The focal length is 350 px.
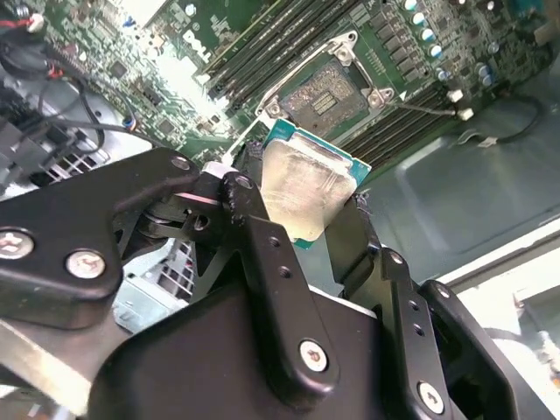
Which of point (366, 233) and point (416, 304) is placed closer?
point (416, 304)

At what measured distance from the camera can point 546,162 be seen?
8.77 inches

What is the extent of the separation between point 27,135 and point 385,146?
282mm

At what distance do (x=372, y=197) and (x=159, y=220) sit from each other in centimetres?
25.2

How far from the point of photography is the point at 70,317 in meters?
0.057

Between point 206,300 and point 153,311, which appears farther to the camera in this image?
point 153,311

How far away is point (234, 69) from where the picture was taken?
0.278 metres

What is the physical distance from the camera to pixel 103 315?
6.2 cm

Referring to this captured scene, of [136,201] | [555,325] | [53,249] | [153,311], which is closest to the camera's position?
[53,249]

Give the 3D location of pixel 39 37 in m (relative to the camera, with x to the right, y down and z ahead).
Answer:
(-0.187, -0.135, 0.269)

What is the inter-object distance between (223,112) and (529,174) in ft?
0.769

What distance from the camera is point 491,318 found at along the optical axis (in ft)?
1.171

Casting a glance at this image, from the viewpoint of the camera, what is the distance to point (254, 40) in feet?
0.872

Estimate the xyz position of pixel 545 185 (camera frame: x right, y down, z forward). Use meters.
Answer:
(0.166, -0.015, 0.213)

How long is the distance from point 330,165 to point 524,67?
0.242 metres

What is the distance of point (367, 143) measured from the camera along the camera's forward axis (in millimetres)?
312

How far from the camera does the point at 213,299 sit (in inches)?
2.85

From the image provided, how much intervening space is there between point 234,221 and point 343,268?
0.187 feet

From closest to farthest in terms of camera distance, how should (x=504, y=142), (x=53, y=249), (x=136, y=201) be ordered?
(x=53, y=249)
(x=136, y=201)
(x=504, y=142)

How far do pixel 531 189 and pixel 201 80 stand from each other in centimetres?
25.3

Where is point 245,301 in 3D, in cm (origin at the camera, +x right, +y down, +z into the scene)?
(-0.7, 2.0, 7.5)

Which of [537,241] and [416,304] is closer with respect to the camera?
[416,304]

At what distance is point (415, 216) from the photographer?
269mm
